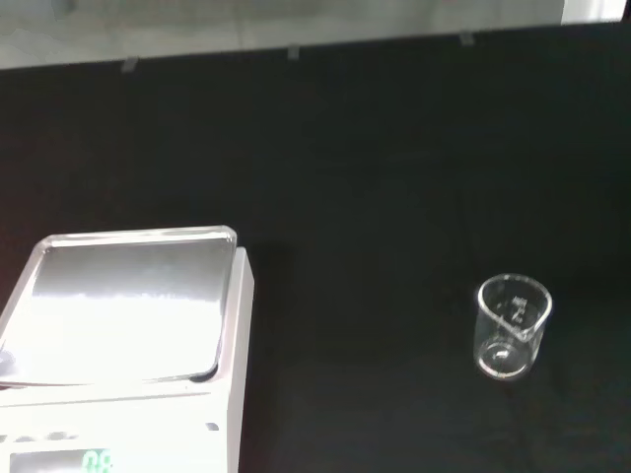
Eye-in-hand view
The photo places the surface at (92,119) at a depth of 0.852m.
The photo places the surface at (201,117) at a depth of 0.834m.
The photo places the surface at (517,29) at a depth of 0.943m.
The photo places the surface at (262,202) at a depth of 0.695m.
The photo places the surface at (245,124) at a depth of 0.814m.
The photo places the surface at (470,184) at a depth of 0.688m.
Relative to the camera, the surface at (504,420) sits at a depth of 0.480m.
